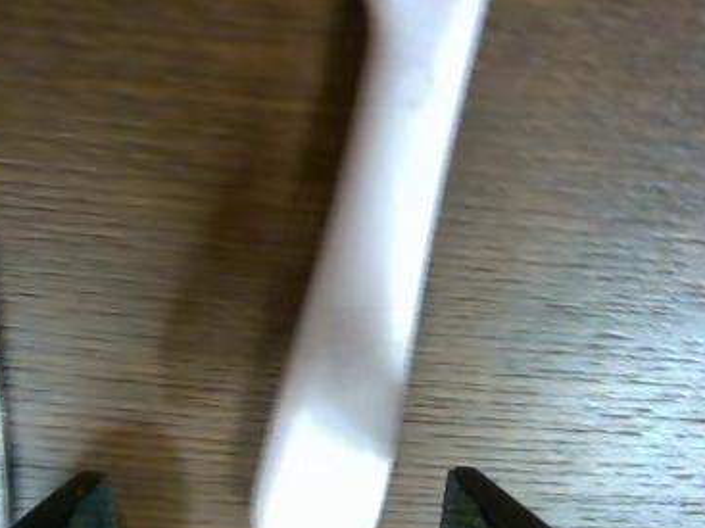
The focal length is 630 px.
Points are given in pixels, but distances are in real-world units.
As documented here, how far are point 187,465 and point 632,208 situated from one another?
0.279 ft

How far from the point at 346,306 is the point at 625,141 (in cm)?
4.6

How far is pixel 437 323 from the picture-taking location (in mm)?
102

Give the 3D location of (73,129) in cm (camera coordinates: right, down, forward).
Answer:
(-3.9, -1.9, 8.3)

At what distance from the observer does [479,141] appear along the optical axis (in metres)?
0.090

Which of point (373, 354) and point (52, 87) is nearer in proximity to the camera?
point (52, 87)

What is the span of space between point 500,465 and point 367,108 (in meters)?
0.070

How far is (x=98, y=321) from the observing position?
0.315 feet

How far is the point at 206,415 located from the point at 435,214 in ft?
0.169

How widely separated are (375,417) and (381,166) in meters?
0.044

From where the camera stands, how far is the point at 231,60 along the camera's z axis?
0.082m

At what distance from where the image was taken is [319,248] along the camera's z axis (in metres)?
0.095

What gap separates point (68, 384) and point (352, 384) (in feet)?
0.158

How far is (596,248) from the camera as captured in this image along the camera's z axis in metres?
0.099

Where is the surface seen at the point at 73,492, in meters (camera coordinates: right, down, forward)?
(-0.037, 0.031, 0.079)

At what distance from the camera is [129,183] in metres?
0.087

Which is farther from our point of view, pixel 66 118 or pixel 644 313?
pixel 644 313

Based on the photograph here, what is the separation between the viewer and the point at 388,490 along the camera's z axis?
0.382 feet

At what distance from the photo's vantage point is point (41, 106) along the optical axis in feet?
0.268

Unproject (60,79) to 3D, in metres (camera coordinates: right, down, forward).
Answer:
(-0.039, -0.025, 0.080)

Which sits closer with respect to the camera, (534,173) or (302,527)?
(534,173)
